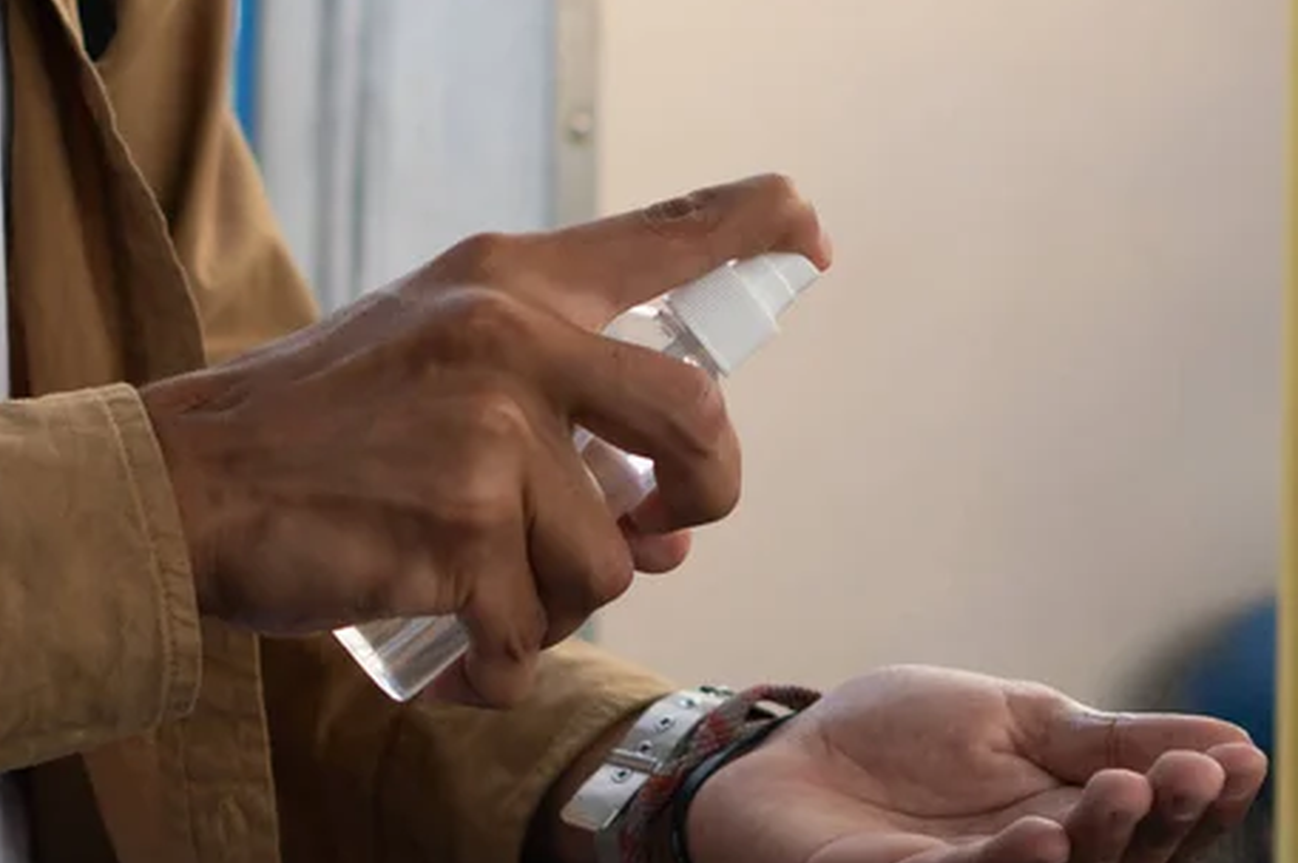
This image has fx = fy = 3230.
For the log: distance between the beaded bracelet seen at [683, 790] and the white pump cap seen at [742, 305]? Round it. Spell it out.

twenty centimetres

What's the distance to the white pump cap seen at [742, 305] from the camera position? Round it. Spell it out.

eighty-three centimetres

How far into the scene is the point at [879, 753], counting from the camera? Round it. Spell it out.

ninety-five centimetres

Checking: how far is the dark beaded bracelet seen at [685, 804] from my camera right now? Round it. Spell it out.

ninety-eight centimetres

